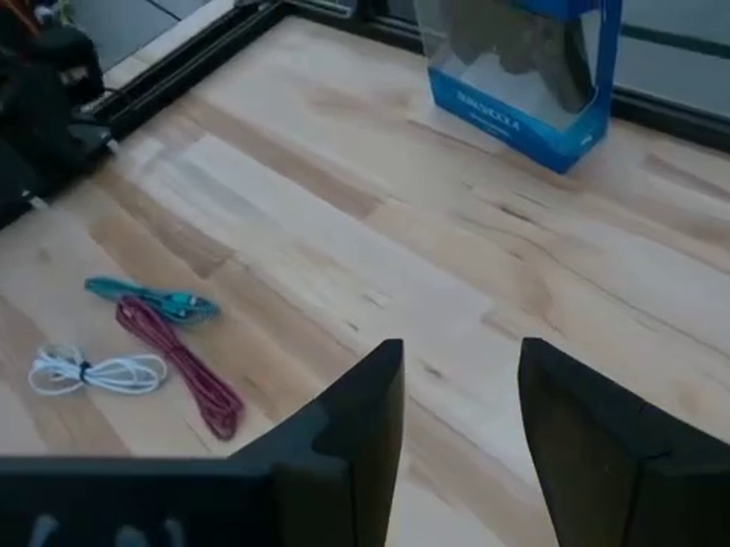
- How far off is the spot at pixel (627,195) from whoever took this picture (metres)? Tell me briefly.
- The depth is 0.391 metres.
- Which lies at a shorter distance from the camera: the spot at pixel (347,67) or the spot at pixel (571,333)? Tell me briefly.
- Going with the spot at pixel (571,333).
- Give the depth of the spot at pixel (464,155) relative to the camera. I need it in metres. Tell me briefly.
- Approximately 0.469 metres.
- How far is the spot at pixel (627,195) away from the spot at pixel (464,155) (metres)? Tell me briefly.
- Best guess: 0.153 metres.
- The spot at pixel (621,325) — depth (metres)? Tell me briefly.
- Close to 0.331 metres.
